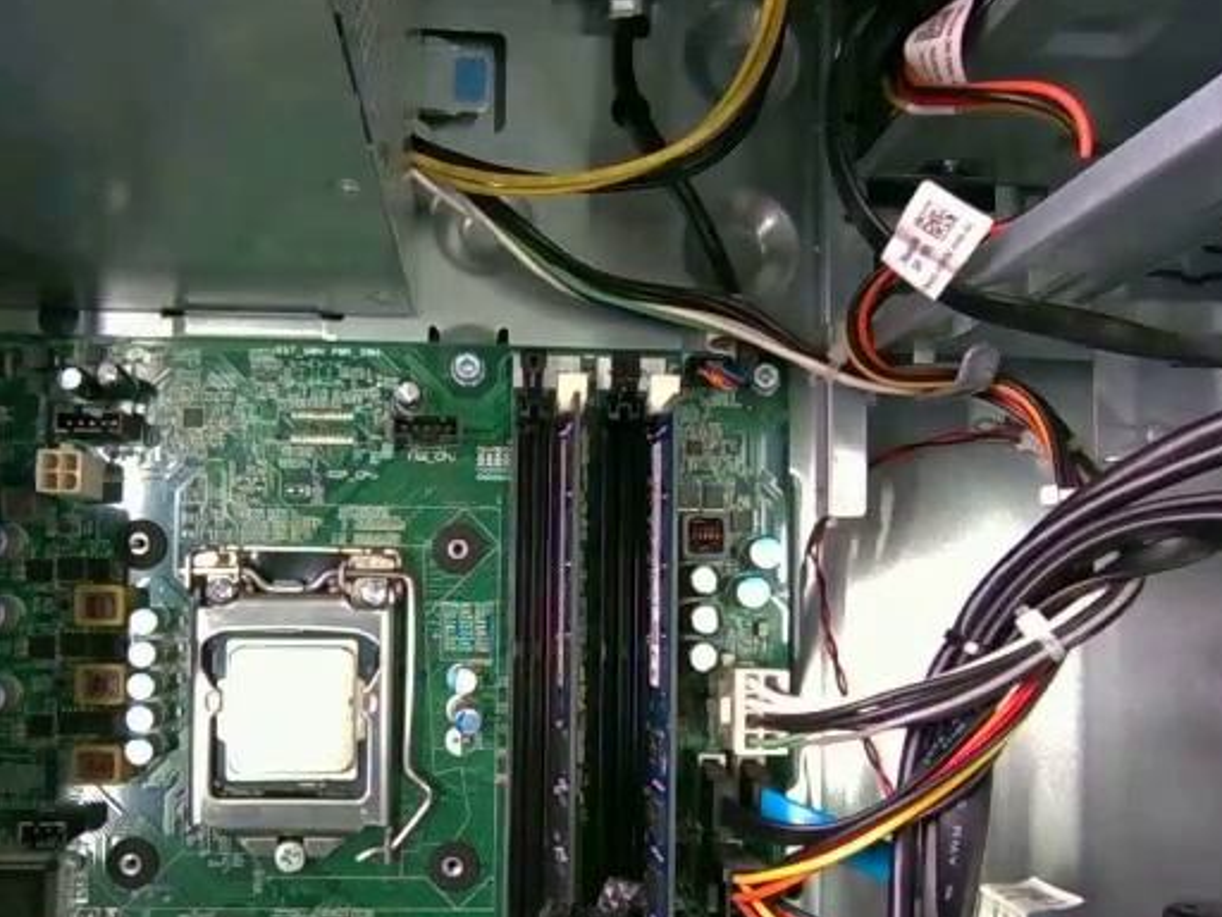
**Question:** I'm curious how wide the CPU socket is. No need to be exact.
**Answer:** 0.05 meters

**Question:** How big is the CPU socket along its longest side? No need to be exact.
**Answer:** 0.07 meters

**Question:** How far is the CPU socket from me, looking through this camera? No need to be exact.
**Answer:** 0.22 meters

